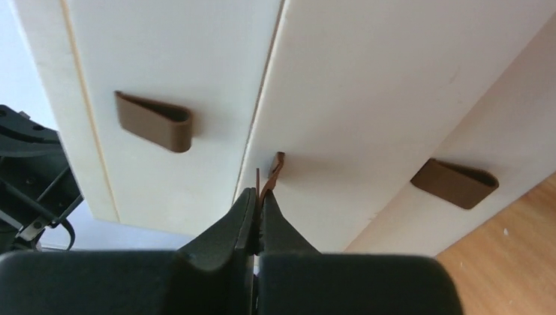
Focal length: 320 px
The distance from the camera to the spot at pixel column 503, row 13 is 95 mm.
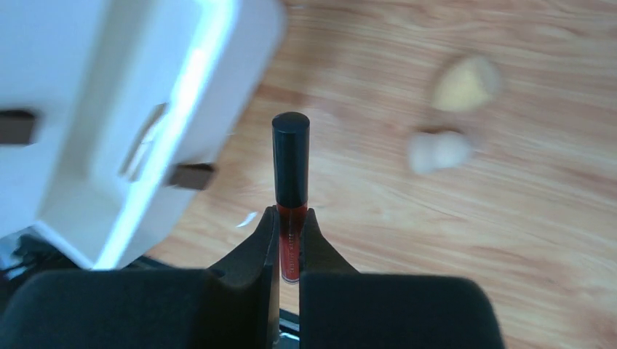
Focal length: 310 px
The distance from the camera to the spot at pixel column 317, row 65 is 307 mm.
